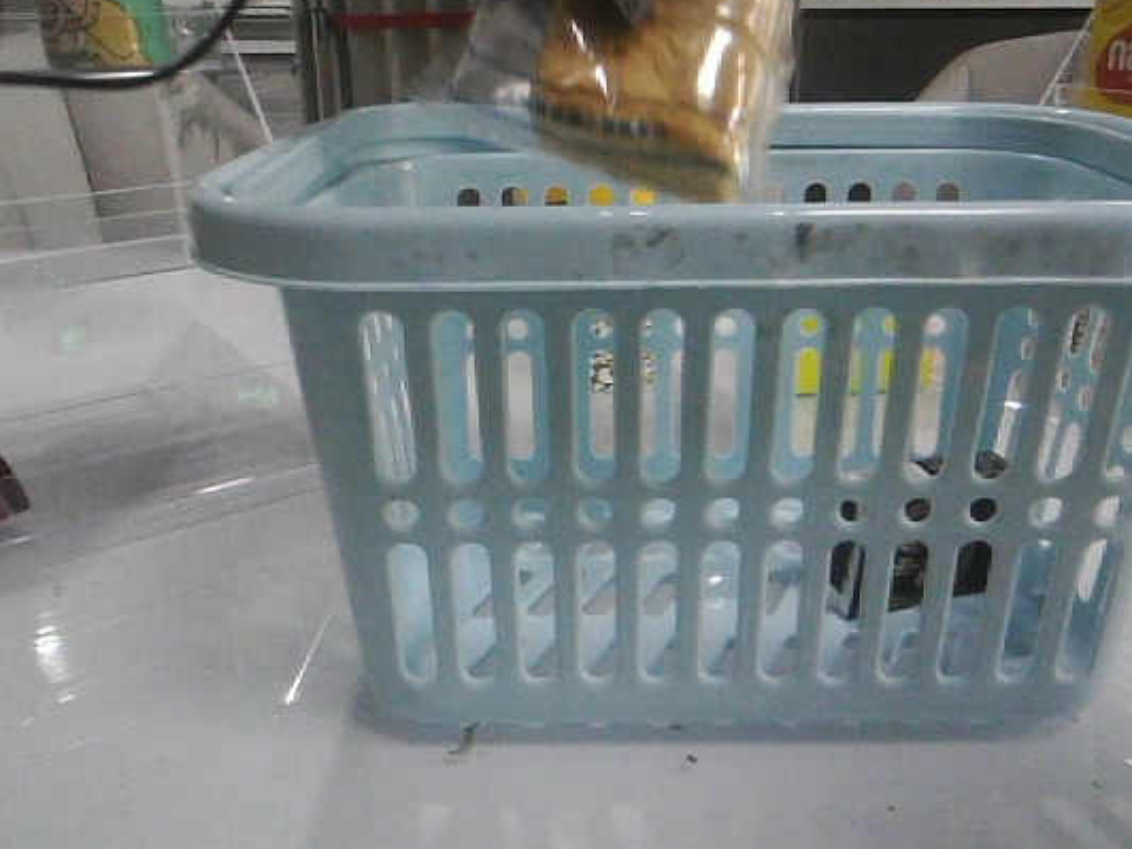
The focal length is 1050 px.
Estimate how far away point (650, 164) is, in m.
0.458
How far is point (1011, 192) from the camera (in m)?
0.451
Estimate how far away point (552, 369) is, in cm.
28.9
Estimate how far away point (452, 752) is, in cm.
34.9
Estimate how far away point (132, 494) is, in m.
0.523
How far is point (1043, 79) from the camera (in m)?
1.656
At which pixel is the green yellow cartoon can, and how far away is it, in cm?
(96, 11), 57.1 cm
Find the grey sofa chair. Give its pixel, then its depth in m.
(1026, 69), 1.625 m
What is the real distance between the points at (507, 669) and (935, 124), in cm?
30.0
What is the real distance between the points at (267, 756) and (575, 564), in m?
0.128
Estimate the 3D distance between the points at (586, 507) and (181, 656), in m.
0.192
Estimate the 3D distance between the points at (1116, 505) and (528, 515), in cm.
17.5
